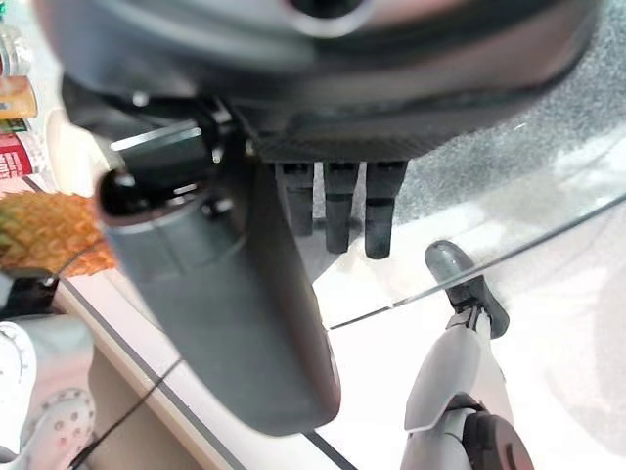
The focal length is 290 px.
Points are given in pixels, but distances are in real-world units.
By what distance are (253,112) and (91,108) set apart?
25 millimetres

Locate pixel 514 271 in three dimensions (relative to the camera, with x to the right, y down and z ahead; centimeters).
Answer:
(36.0, 5.0, 52.4)

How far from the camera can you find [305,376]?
0.236ft

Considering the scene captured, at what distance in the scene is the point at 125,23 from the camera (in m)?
0.04

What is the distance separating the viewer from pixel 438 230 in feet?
1.81

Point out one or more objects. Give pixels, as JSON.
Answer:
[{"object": "pineapple", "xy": [48, 230]}]

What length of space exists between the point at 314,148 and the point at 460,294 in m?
0.59

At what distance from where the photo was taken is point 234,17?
3.8cm

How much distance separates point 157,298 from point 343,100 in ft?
0.15

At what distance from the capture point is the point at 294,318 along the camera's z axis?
64mm

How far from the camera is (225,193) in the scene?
48 mm

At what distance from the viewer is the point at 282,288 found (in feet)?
0.20

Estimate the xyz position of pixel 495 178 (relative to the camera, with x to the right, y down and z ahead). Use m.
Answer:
(0.299, -0.106, 0.482)

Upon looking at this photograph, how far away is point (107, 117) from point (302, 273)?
0.155ft

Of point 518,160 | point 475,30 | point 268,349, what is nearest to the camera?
point 475,30

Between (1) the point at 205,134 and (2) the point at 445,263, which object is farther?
(2) the point at 445,263

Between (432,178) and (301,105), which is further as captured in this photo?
(432,178)

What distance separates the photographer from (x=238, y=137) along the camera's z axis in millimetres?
54
